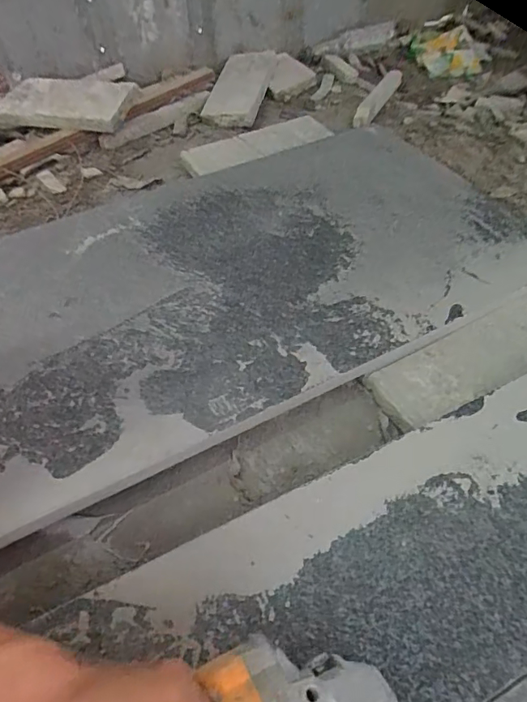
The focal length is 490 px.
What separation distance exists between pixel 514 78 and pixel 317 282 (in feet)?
2.513

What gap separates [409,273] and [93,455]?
1.238ft

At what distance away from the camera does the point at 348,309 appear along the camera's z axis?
521mm

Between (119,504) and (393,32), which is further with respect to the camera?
(393,32)

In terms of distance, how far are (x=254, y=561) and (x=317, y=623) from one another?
0.059 m

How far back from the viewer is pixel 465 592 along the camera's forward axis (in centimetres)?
34.2

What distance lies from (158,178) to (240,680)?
72.9 centimetres

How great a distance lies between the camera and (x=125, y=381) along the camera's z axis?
1.538 ft

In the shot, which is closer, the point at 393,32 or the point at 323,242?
the point at 323,242

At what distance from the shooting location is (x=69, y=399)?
0.461m

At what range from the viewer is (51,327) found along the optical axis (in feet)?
1.717

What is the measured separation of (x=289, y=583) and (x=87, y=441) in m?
0.211

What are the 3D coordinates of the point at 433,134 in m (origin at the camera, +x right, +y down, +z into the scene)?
(0.300, -0.383, 0.869)

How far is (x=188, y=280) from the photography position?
1.837 ft

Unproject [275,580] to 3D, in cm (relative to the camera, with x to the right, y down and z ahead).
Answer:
(0.8, 16.4, 35.1)

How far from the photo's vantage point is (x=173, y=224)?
62.6 cm

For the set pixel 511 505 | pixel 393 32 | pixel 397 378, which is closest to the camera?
pixel 511 505

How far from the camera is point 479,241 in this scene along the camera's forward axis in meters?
0.581

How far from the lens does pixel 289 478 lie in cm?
45.2

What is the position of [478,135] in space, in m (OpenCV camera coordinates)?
(0.371, -0.371, 0.847)

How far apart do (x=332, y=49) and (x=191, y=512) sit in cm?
105.5

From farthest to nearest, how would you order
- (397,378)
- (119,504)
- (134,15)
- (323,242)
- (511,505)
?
1. (134,15)
2. (323,242)
3. (397,378)
4. (119,504)
5. (511,505)

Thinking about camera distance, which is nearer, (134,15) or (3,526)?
(3,526)
